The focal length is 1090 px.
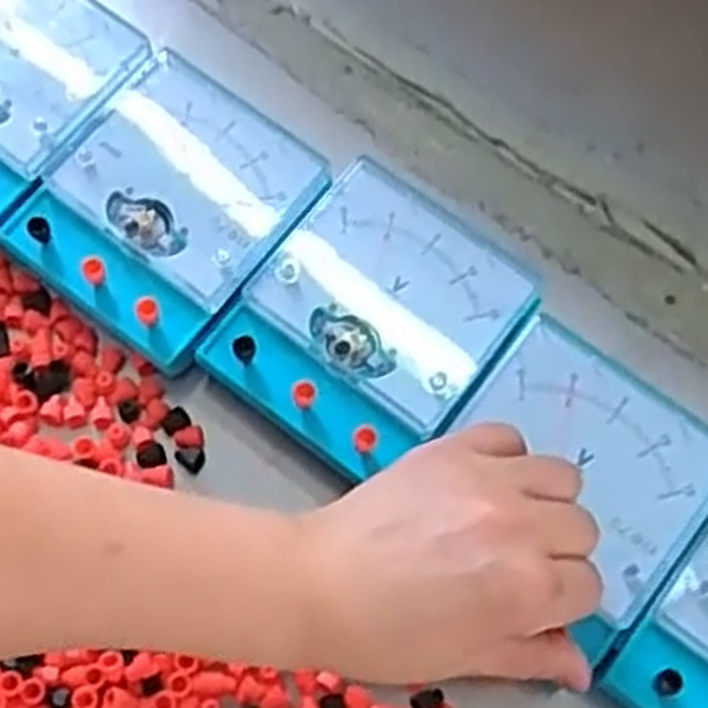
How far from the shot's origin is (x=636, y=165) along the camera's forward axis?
53.0 cm

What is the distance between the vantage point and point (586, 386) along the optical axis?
441mm

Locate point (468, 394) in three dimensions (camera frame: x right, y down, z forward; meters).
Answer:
(0.045, 0.016, 0.442)

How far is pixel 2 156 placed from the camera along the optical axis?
0.473 metres

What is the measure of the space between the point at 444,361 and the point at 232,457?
10.2 centimetres

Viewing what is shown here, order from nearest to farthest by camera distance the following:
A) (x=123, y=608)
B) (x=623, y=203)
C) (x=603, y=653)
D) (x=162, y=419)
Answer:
(x=123, y=608) → (x=603, y=653) → (x=162, y=419) → (x=623, y=203)

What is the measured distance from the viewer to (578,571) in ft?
1.236

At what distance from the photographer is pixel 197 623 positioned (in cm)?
34.0

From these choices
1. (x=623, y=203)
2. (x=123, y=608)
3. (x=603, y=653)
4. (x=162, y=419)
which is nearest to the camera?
(x=123, y=608)

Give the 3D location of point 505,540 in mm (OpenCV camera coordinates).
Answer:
(49, 60, 358)

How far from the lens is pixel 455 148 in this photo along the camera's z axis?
526mm

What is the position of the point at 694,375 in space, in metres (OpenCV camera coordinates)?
(0.150, 0.010, 0.496)

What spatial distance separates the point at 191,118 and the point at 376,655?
250 mm

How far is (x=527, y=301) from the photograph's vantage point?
1.498 feet

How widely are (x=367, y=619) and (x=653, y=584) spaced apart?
12.8 cm

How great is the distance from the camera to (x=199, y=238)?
1.527ft

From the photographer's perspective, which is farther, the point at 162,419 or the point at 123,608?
the point at 162,419

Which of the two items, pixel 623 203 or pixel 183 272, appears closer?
pixel 183 272

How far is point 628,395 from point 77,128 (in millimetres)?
261

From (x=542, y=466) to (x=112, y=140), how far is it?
235mm

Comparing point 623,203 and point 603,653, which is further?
point 623,203

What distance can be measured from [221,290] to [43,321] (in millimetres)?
85

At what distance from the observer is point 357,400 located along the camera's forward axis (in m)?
0.447
